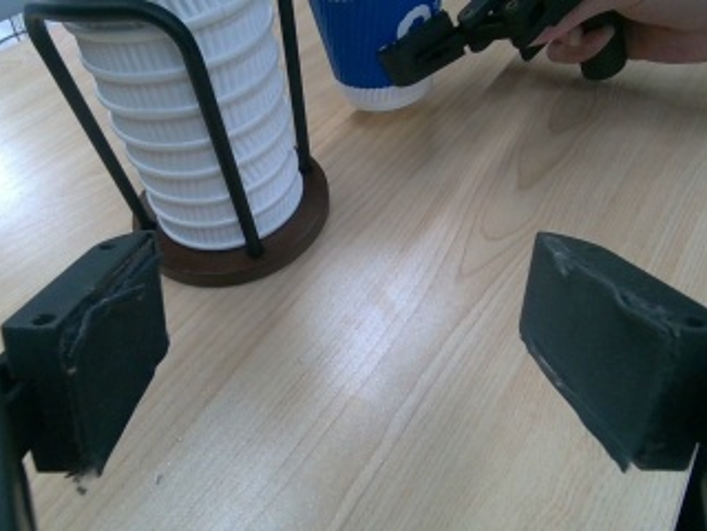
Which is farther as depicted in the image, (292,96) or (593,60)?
(593,60)

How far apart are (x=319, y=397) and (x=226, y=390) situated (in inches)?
1.53

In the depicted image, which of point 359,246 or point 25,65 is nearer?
point 359,246

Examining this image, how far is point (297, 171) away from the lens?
24.3cm

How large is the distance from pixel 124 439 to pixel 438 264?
0.513 ft

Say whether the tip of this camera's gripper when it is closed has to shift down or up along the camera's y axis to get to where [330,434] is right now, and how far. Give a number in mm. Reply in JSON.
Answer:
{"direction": "down", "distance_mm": 69}

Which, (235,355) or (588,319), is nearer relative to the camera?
(588,319)

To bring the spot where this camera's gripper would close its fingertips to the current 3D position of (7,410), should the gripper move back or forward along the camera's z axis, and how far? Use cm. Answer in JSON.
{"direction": "back", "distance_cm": 4.7}

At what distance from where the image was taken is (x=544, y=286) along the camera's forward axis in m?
0.10

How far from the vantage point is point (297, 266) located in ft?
0.78

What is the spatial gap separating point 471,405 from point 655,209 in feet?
0.48

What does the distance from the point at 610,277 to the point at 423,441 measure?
0.11m

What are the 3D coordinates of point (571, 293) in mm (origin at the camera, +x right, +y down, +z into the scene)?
(40, 5, 92)

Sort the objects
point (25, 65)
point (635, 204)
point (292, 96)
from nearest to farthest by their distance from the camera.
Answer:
1. point (292, 96)
2. point (635, 204)
3. point (25, 65)

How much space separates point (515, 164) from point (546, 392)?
0.14m

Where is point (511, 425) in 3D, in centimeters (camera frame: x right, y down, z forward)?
(5.8, 5.9, 18.2)

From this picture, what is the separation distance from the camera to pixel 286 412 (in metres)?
0.19

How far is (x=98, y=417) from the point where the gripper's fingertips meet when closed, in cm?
5.8

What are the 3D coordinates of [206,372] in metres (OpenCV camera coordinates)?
(-0.063, 0.046, 0.201)

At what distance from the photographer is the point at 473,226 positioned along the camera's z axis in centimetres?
24.8

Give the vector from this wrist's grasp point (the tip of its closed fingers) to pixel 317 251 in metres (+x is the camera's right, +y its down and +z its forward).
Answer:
(-0.014, -0.003, 0.135)

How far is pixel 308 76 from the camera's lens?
0.36 meters

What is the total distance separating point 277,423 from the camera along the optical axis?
0.18 meters

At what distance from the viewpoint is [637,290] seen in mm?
81

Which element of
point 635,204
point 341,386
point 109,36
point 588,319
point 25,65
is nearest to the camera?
point 588,319

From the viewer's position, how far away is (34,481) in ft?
0.57

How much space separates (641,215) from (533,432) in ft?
0.44
